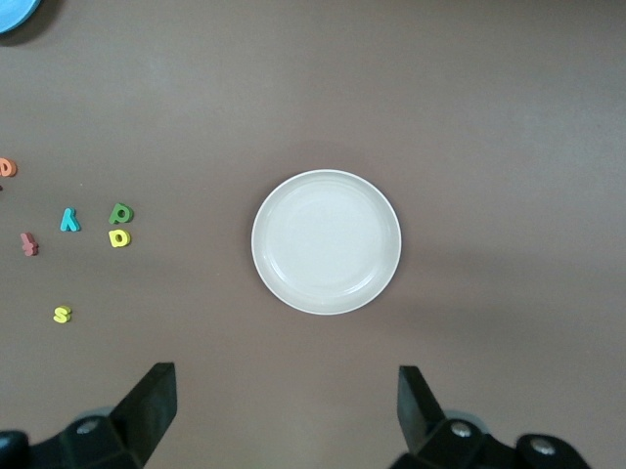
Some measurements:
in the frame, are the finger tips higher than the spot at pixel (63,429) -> Yes.
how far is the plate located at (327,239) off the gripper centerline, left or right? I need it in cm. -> 3.0 cm to the right or so.
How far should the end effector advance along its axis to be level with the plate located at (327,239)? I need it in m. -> The plate located at (327,239): 0.362 m.
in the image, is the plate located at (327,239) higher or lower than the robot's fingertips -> The plate located at (327,239) is higher in the image.
